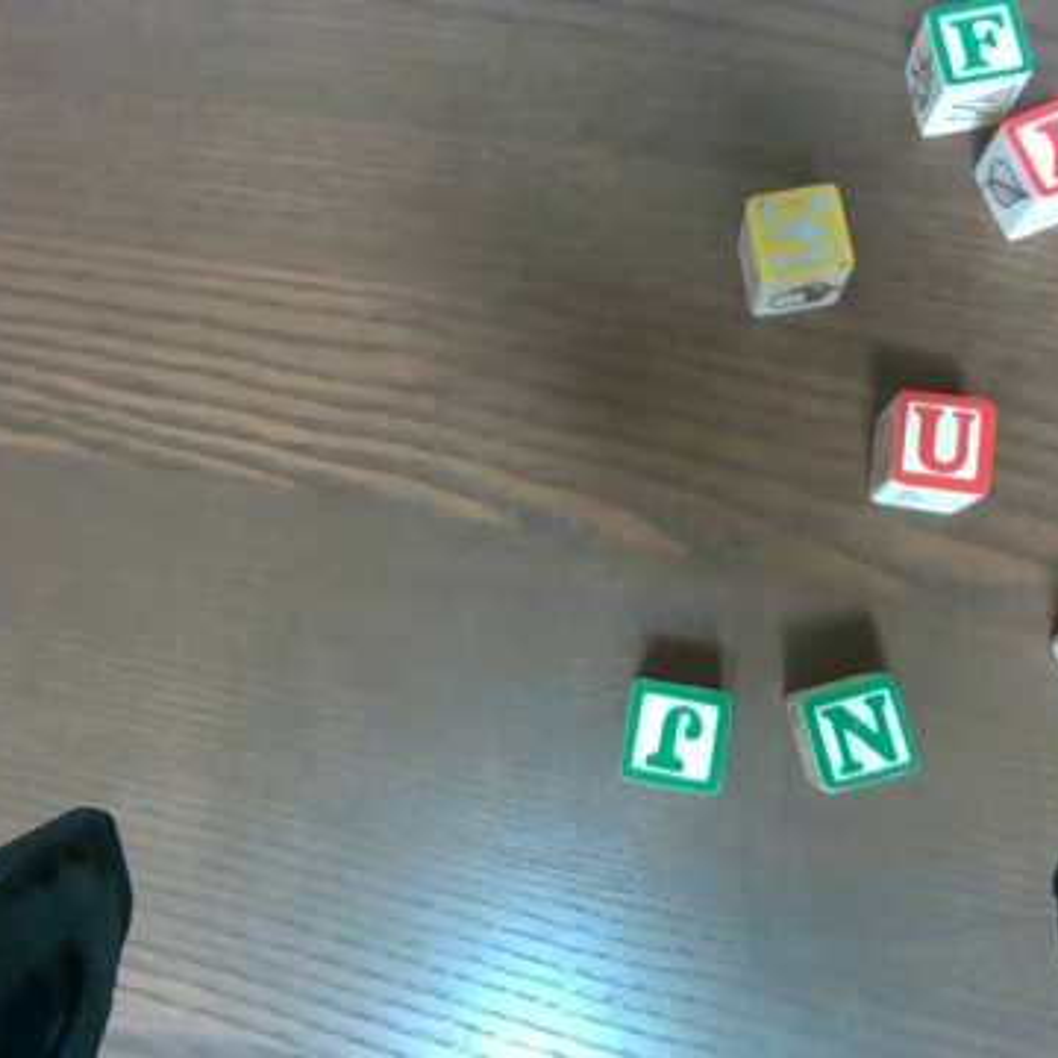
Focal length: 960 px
I'm curious, is the green-edged cube at column 677, row 739 wider than 2 cm?
[1] Yes [2] No

1

Versus the green-edged cube at column 677, row 739, is the block at column 971, row 54 further right or further left in the image?
[1] right [2] left

1

Across the image, toward the yellow-faced cube at column 794, row 233, which way does the block at column 971, row 54 need to go? Left or right?
[1] right [2] left

2

